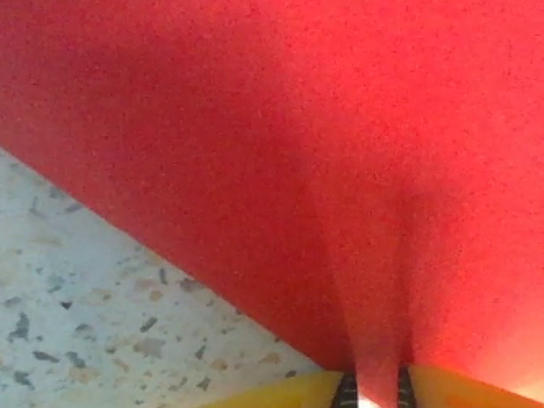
Estimate depth: pixel <323, 335>.
8.7 centimeters

Quick one: depth of pixel <86, 297>?
7.9 centimeters

What is the distance between the camera and pixel <189, 377>?
8.7 centimeters

What's the distance from my viewpoint to pixel <415, 131>?
7.6 centimeters

Please determine how far apart pixel <189, 377> and pixel <86, 297> are.
1.8 centimeters

Tell me the distance between pixel <323, 335> and pixel <348, 87>.
3.4 centimeters

